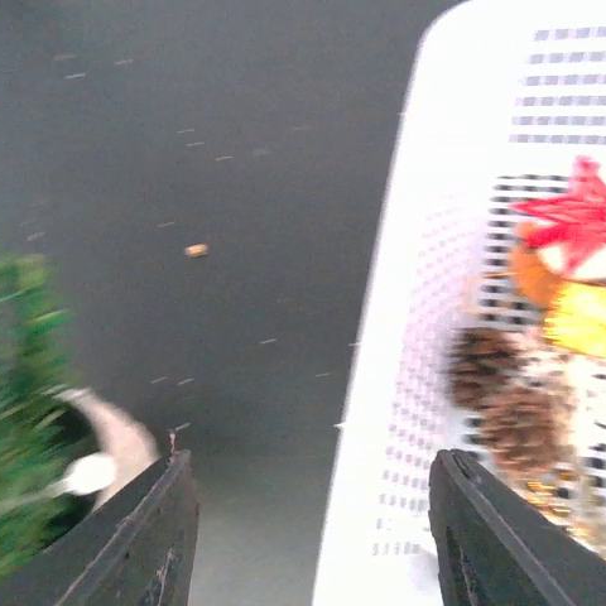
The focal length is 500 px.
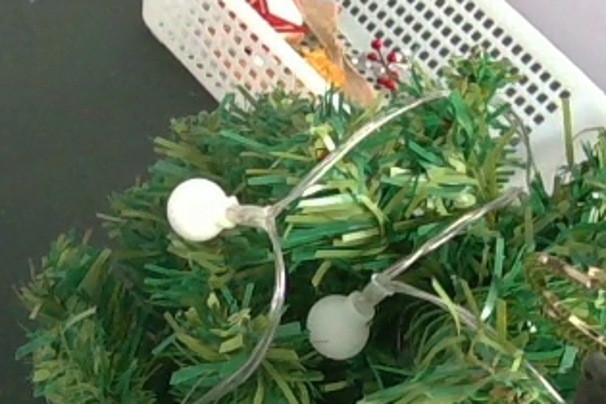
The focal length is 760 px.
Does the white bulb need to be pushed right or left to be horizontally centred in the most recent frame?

right

